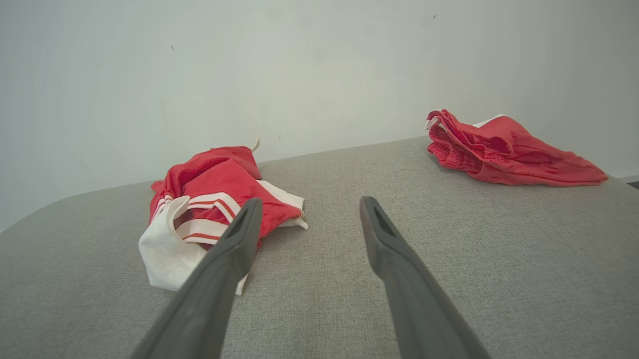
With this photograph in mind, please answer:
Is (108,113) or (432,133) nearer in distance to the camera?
(432,133)

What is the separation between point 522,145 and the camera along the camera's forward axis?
27.1cm

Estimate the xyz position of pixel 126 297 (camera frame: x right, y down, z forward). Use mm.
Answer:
(-194, 102, 234)

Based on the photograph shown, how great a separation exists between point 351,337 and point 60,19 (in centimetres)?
86.8

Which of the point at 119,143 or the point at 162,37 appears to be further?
the point at 119,143

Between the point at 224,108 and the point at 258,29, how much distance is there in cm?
19.4

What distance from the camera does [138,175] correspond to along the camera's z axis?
2.269ft

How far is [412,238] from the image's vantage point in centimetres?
23.8

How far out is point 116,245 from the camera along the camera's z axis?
30.3cm

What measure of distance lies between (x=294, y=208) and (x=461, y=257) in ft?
0.53

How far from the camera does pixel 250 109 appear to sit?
0.60 m

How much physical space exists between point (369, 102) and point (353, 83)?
60mm

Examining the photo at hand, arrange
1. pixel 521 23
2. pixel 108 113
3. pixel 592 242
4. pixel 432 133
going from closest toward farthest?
pixel 592 242
pixel 432 133
pixel 521 23
pixel 108 113

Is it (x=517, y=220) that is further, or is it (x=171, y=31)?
(x=171, y=31)

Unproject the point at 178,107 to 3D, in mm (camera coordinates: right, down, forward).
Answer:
(-355, -221, 599)

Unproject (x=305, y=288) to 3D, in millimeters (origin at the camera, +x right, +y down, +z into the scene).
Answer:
(-14, 82, 212)

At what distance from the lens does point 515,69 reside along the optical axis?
21.24 inches

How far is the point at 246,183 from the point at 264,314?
122 mm

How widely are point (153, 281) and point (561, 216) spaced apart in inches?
15.40

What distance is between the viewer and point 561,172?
0.887ft

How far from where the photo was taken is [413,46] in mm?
526

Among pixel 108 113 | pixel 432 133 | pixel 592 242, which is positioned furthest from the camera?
pixel 108 113

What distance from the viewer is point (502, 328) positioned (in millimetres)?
162
